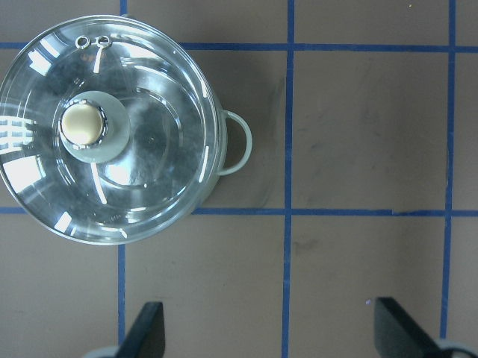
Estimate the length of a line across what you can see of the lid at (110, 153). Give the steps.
True size ≈ 24.3 cm
Endpoints: (110, 16), (110, 243)
Size in the image = 243 − 16 = 227 px
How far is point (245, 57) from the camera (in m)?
0.493
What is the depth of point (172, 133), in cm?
44.1
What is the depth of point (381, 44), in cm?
49.3
